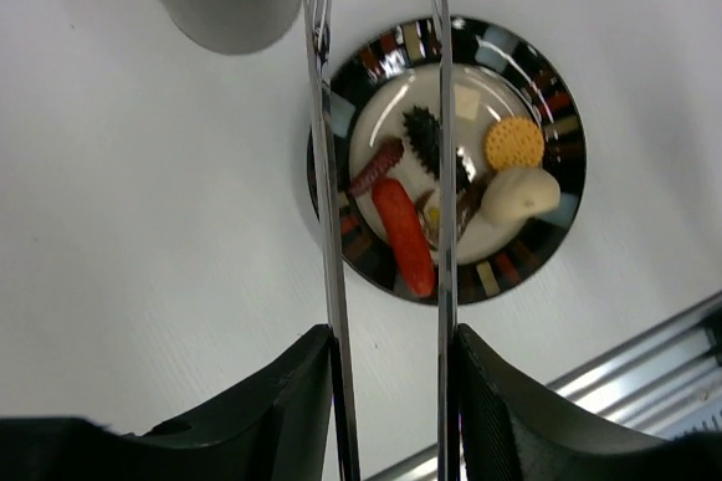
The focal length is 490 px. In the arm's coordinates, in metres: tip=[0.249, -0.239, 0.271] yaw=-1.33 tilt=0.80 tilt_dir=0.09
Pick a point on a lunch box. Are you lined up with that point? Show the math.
Lunch box: pixel (226, 5)
Going straight down, the gripper lands at: (347, 271)
Offset right in the image ≈ -0.074 m
Offset up in the image ≈ 0.167 m
Image right, in the arm's axes = (cos(yaw), sin(yaw)) = (cos(-1.33), sin(-1.33)) = (0.238, -0.971)
Image up, in the arm's axes = (-sin(yaw), cos(yaw)) = (0.971, 0.238)
Move = offset right × image right + offset up × image up = -0.074 × (0.238, -0.971) + 0.167 × (0.971, 0.238) = (0.145, 0.112) m
New position = tip + move = (0.249, -0.239) + (0.145, 0.112) = (0.394, -0.127) m
Length of the move = √(0.145² + 0.112²) = 0.183 m
Lined up (within 0.02 m)? 0.183 ≥ 0.02, so no
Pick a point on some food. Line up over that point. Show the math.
Food: pixel (404, 235)
Going straight down, the gripper lands at: (347, 271)
Offset right in the image ≈ 0.042 m
Offset up in the image ≈ 0.030 m
Image right, in the arm's axes = (cos(yaw), sin(yaw)) = (cos(-1.33), sin(-1.33)) = (0.238, -0.971)
Image up, in the arm's axes = (-sin(yaw), cos(yaw)) = (0.971, 0.238)
Move = offset right × image right + offset up × image up = 0.042 × (0.238, -0.971) + 0.030 × (0.971, 0.238) = (0.039, -0.034) m
New position = tip + move = (0.249, -0.239) + (0.039, -0.034) = (0.288, -0.273) m
Length of the move = √(0.039² + (-0.034)²) = 0.052 m
Lined up to begin with (within 0.02 m)? 0.052 ≥ 0.02, so no
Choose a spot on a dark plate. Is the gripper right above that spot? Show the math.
Dark plate: pixel (559, 97)
Going straight down, the gripper lands at: (347, 271)
Offset right in the image ≈ 0.169 m
Offset up in the image ≈ 0.139 m
Image right, in the arm's axes = (cos(yaw), sin(yaw)) = (cos(-1.33), sin(-1.33)) = (0.238, -0.971)
Image up, in the arm's axes = (-sin(yaw), cos(yaw)) = (0.971, 0.238)
Move = offset right × image right + offset up × image up = 0.169 × (0.238, -0.971) + 0.139 × (0.971, 0.238) = (0.175, -0.131) m
New position = tip + move = (0.249, -0.239) + (0.175, -0.131) = (0.424, -0.370) m
Length of the move = √(0.175² + (-0.131)²) = 0.219 m
Lined up (within 0.02 m)? 0.219 ≥ 0.02, so no
